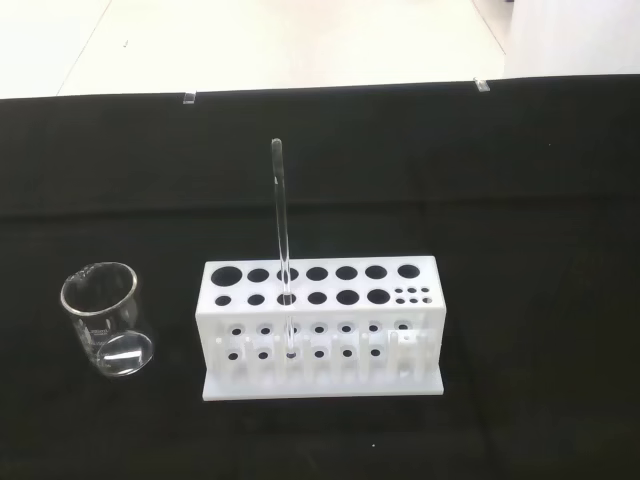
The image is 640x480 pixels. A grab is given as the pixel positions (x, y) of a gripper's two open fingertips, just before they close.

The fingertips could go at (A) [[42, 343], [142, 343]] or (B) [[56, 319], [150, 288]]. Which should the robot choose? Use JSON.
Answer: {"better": "B", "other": "slips"}

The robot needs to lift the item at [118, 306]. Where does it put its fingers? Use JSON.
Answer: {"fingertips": [[56, 325], [152, 290]]}

